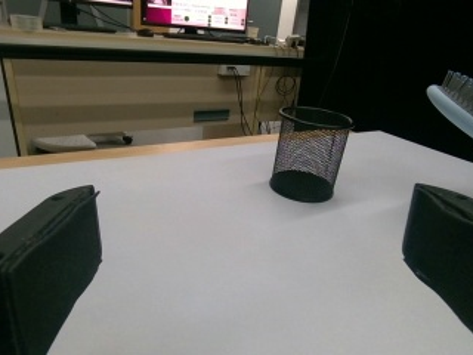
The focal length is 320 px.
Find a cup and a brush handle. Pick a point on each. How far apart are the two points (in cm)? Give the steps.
Cup: pixel (314, 130), depth: about 35.2 cm
Brush handle: pixel (451, 110), depth: about 33.5 cm
Offset across the image: about 14.2 cm
Depth offset = 35.2 - 33.5 = 1.7 cm
Distance = sqrt(offset across the image^2 + depth offset^2) = sqrt(14.2^2 + 1.7^2) = 14.3 cm
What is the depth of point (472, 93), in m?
0.341
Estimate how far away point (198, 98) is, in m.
1.639
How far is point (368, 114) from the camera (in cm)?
162.0
